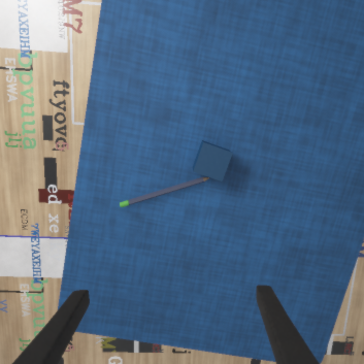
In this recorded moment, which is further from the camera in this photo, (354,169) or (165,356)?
(165,356)

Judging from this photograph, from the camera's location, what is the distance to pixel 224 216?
1.419 ft

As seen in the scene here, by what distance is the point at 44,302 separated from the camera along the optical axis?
46.6 centimetres

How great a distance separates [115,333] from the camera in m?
0.474

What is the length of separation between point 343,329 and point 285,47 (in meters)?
0.443

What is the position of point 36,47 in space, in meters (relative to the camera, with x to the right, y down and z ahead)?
(-0.183, -0.171, 0.393)

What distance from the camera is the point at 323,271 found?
17.65 inches

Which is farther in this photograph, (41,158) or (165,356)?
(165,356)

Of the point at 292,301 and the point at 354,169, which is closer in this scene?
the point at 354,169

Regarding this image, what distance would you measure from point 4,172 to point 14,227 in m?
0.079

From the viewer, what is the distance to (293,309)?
1.516 feet

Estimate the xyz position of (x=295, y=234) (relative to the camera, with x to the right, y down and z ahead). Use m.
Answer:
(0.170, 0.079, 0.437)

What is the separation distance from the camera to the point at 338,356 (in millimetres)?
480

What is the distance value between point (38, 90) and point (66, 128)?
5.8 centimetres

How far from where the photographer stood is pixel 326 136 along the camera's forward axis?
40.7 cm

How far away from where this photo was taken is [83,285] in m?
0.458

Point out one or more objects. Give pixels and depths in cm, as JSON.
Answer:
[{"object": "pencil", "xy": [163, 192], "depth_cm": 42.0}, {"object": "block", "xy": [211, 161], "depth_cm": 37.7}]

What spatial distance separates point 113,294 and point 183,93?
1.023 feet
